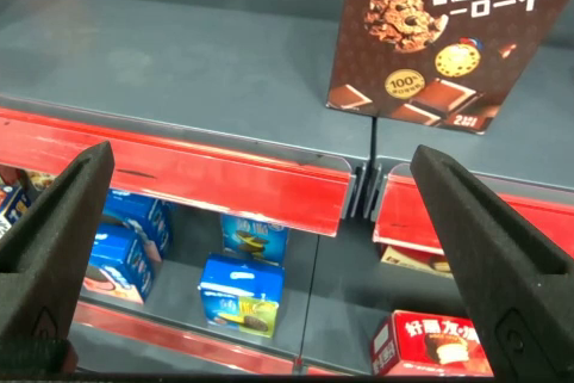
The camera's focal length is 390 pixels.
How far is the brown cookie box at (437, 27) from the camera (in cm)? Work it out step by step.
True span ≈ 8.8 cm
Edge pixels: (343, 13), (539, 44)
Span in the image = √((539 - 343)² + (44 - 13)²) = 198 px
Depth = focal length × true span / span in the image = 390 × 8.8 / 198 = 17.3 cm
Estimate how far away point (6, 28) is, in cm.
31.9
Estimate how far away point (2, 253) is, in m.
0.078
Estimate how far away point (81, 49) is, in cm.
29.4
